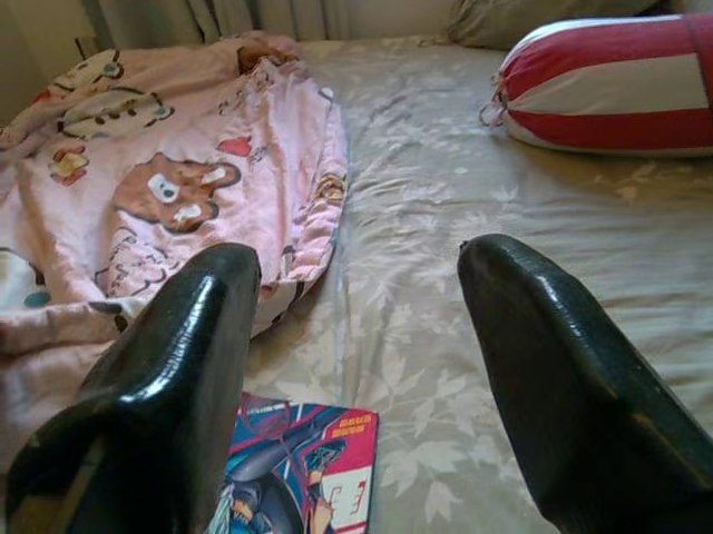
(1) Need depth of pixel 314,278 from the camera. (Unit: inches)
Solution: Pixel 314,278 sits about 20.4 inches away.
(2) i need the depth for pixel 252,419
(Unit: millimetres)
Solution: About 410 millimetres from the camera.
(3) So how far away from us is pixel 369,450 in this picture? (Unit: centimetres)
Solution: Approximately 38.9 centimetres.
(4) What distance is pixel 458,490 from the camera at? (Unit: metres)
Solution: Pixel 458,490 sits about 0.367 metres away.
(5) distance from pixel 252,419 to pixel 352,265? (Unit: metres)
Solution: Around 0.240 metres.
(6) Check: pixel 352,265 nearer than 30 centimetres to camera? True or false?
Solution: false
